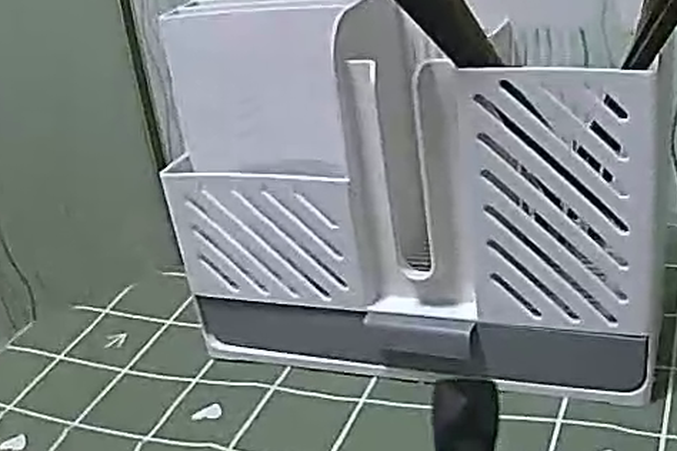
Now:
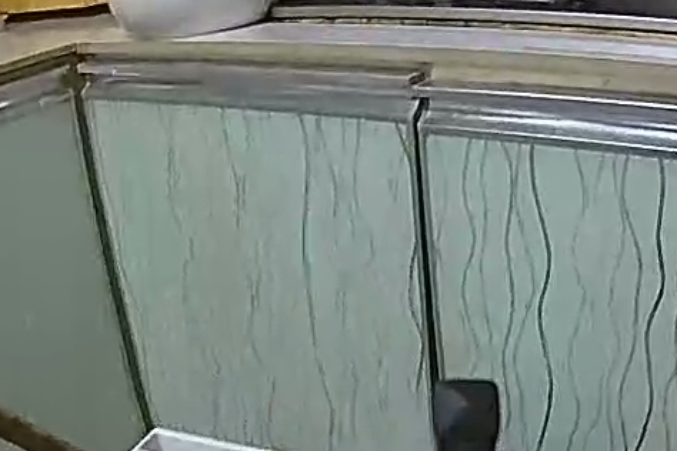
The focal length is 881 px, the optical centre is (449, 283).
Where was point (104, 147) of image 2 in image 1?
out of view
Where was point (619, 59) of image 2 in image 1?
out of view
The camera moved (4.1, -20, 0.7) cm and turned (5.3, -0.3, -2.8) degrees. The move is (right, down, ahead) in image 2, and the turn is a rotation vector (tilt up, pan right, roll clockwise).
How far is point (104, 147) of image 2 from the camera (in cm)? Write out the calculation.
In image 1: out of view, so can't triangulate
Depth ≈ 91.6 cm
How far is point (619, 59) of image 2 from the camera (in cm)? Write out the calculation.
In image 1: out of view, so can't triangulate
Depth ≈ 58.1 cm
